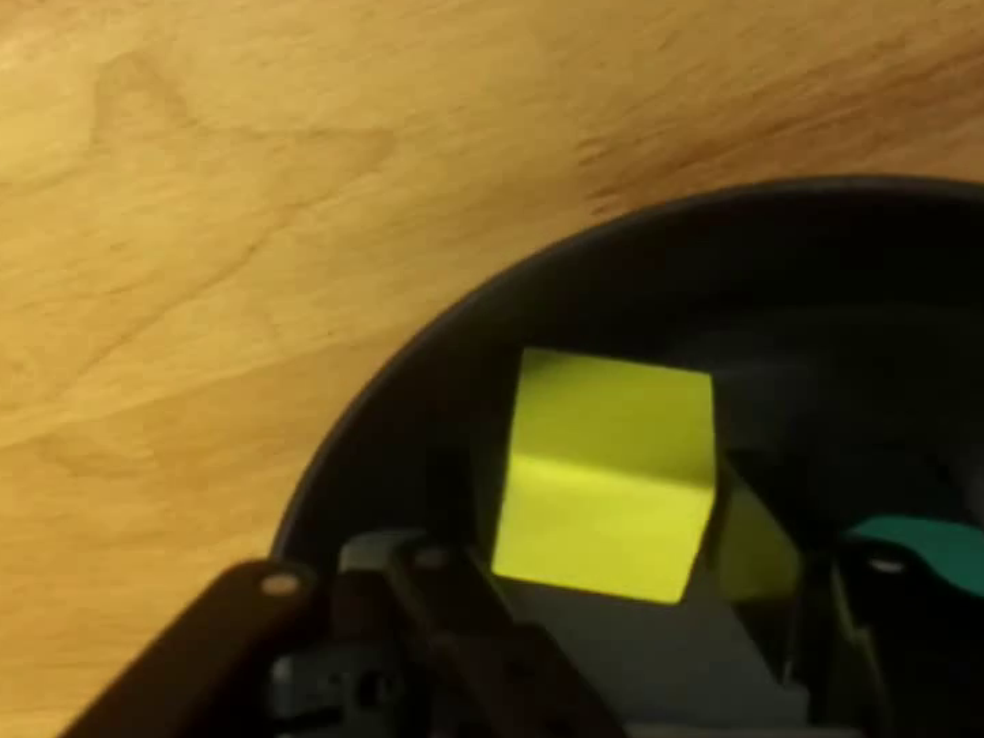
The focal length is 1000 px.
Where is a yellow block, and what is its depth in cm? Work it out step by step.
Location: (613, 448)
Edges: (594, 591), (627, 362)
Span in the image = sqrt((627 - 594)**2 + (591 - 362)**2) = 231 px
True span ~ 3.9 cm
Depth = focal length * true span / span in the image = 1000 * 3.9 / 231 = 16.9 cm
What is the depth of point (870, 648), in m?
0.100
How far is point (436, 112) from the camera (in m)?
0.201
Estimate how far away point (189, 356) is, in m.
0.228
